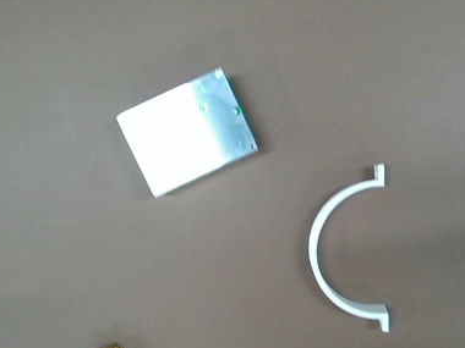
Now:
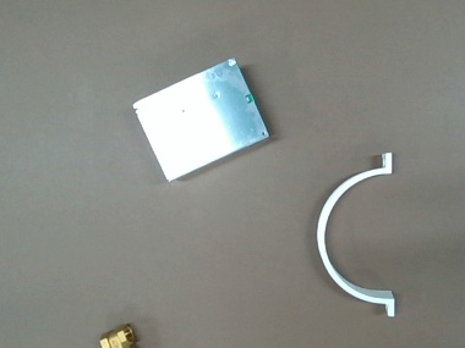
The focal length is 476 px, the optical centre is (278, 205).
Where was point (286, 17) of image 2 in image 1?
[275, 26]
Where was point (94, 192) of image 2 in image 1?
[78, 207]
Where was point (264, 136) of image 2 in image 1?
[253, 148]
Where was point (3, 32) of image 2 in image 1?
out of view
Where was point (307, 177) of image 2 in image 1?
[298, 190]
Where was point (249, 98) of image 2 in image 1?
[237, 110]
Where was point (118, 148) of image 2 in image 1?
[101, 162]
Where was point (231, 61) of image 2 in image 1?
[218, 72]
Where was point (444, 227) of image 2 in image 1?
[438, 239]
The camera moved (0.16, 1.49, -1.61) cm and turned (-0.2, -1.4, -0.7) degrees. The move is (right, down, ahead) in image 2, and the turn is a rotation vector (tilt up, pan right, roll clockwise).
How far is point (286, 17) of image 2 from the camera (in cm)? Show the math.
Same point in image 1: (275, 26)
Lens distortion: small
With the camera's turn undone = (275, 26) rotated by (0.2, 1.4, 0.7) degrees = (289, 24)
Parallax in y = 24 - 17 = 7 px, too small to triangulate
Estimated depth: about 57.1 cm
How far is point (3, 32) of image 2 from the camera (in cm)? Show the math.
Same point in image 1: out of view, so can't triangulate
Estimated depth: about 57.8 cm
